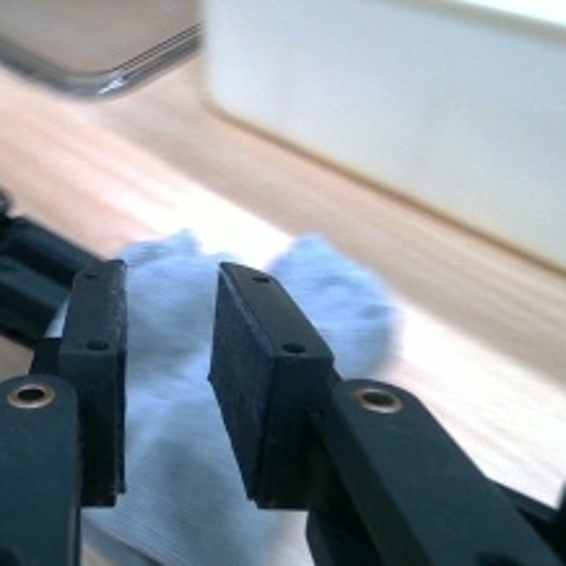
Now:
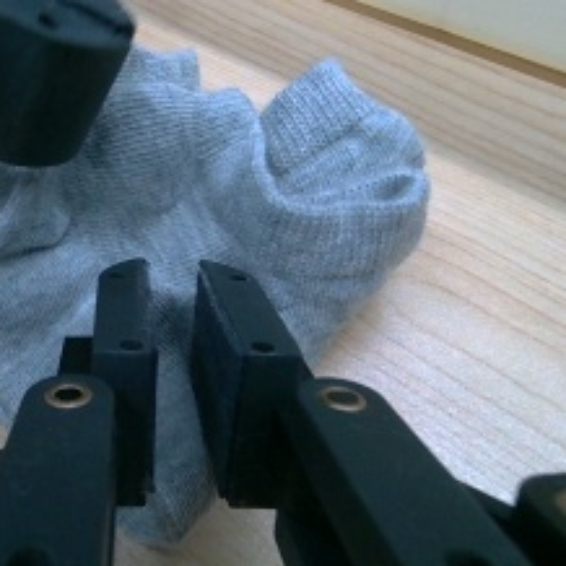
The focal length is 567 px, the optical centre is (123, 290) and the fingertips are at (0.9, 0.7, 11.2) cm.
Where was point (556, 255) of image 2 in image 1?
[499, 392]
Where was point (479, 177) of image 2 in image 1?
[436, 326]
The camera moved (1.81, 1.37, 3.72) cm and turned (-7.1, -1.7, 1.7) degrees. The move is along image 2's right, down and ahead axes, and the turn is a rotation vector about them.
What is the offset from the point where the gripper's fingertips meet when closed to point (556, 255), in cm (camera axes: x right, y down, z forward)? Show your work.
In image 1: (499, 392)
Lens distortion: small
Corrected for the turn = (499, 392) rotated by (7.1, 1.7, -1.7) degrees = (520, 311)
Parallax in y = 311 − 255 = 56 px
Pixels from centre = 311 − 290 = 21 px
Depth = (focal length × move down − pixels from centre × move ahead) ÷ parallax = (567 × 1.37 − 21 × 3.72) ÷ 56 = (776.79 − 78.12) ÷ 56 = 698.67 ÷ 56 = 12.5 cm
Right of the camera ≈ 9.7 cm
Down from the camera ≈ -0.8 cm
From the fingertips = (right, down, depth) − fingertips = (9.7, -0.8, 12.5) − (0.9, 0.7, 11.2) = (8.8, -1.5, 1.3) cm
Between the fingers? no
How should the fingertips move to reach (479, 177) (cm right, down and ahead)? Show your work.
In image 1: (436, 326)
Lens distortion: small
Corrected for the turn = (436, 326) rotated by (7.1, 1.7, -1.7) degrees = (459, 246)
Parallax in y = 246 − 177 = 69 px
Pixels from centre = 246 − 290 = -44 px
Depth = (focal length × move down − pixels from centre × move ahead) ÷ parallax = (567 × 1.37 − (-44) × 3.72) ÷ 69 = (776.79 − (-163.68)) ÷ 69 = 940.47 ÷ 69 = 13.6 cm
Right of the camera = (x − centre x) × depth ÷ focal length = (479 − 123) × 13.6 ÷ 567 = 8.5 cm
Down from the camera = (y − centre y) × depth ÷ focal length = (177 − 290) × 13.6 ÷ 567 = -2.7 cm
From the fingertips = (right, down, depth) − fingertips = (8.5, -2.7, 13.6) − (0.9, 0.7, 11.2) = (7.6, -3.4, 2.4) cm
Between the fingers? no
